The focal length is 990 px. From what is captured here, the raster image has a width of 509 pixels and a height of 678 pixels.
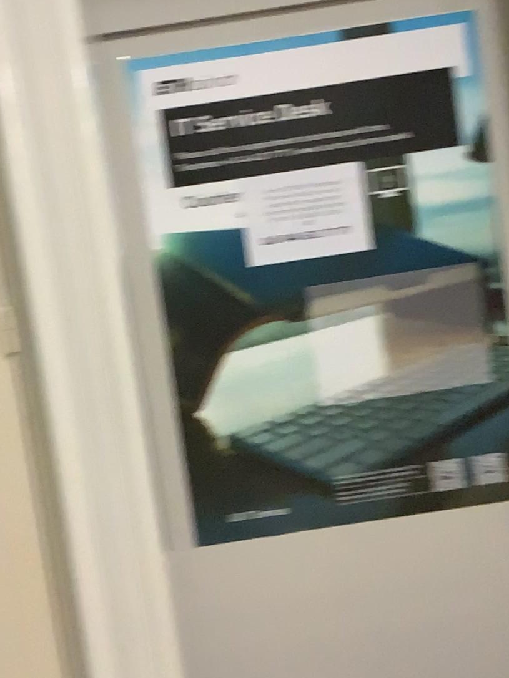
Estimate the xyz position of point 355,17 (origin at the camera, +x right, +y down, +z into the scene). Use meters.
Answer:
(0.23, -0.75, 2.29)

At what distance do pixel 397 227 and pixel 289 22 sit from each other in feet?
1.79

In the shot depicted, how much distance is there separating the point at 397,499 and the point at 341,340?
1.35ft

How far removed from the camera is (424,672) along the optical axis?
8.27ft

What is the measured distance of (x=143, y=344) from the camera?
1.72 meters

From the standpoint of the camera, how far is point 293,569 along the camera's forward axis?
247cm

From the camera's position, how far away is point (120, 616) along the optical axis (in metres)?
1.75

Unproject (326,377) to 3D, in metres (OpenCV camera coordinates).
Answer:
(0.17, 0.09, 2.41)

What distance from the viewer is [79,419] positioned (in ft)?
5.61

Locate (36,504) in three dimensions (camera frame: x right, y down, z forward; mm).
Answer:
(-385, 291, 1760)

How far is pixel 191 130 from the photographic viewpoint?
2312 mm

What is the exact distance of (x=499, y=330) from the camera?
2422 millimetres

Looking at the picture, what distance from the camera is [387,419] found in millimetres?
2429

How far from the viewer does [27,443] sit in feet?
5.72

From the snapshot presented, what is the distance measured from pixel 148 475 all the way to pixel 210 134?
0.93m
